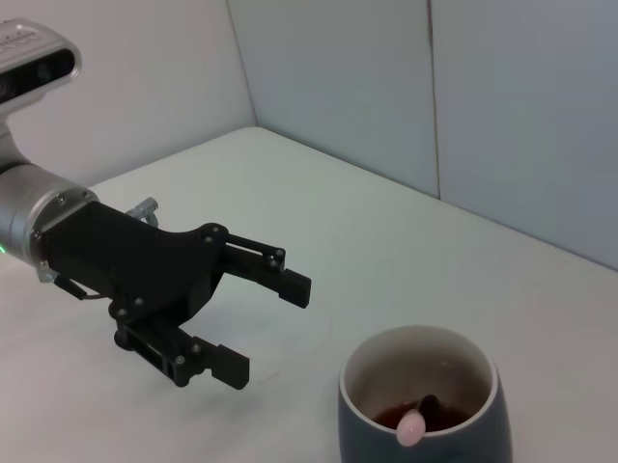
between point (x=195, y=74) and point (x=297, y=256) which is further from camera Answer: point (x=195, y=74)
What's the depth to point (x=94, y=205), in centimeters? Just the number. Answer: 35
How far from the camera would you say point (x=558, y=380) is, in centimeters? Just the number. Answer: 40
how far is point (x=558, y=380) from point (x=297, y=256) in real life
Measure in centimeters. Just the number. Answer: 27
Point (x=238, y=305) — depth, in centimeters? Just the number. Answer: 53
